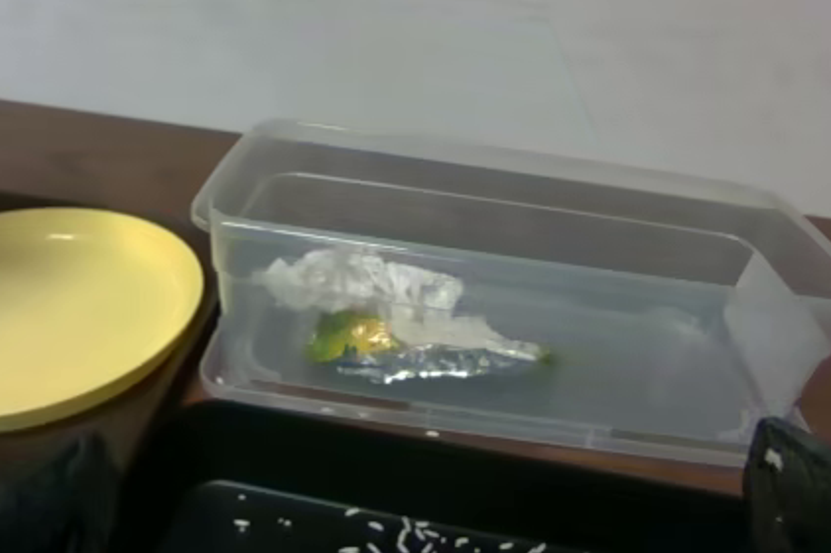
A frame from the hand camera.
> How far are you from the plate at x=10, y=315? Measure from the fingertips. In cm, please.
33.9 centimeters.
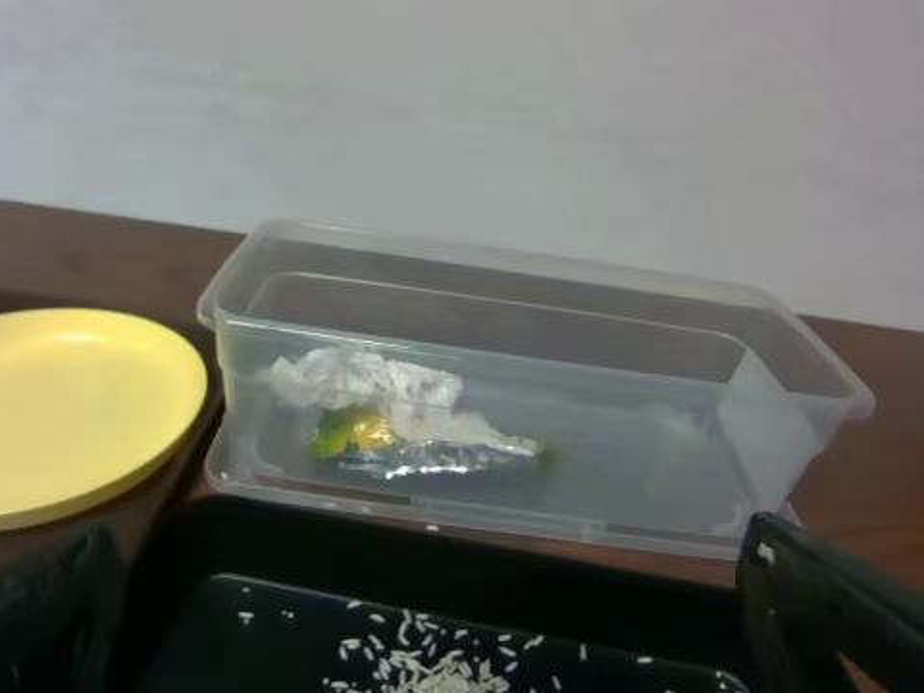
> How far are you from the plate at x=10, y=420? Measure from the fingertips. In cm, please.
33.6 centimeters.
